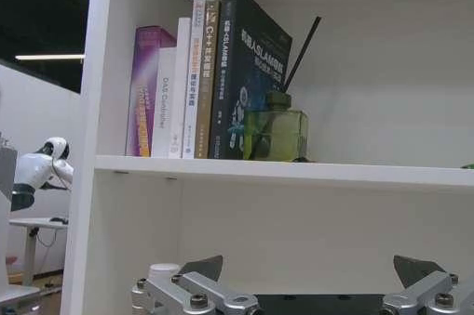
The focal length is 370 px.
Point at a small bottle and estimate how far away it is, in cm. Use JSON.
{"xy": [277, 129], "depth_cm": 53.6}
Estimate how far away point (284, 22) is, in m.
0.679
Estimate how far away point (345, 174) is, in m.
0.403
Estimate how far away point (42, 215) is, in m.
3.747
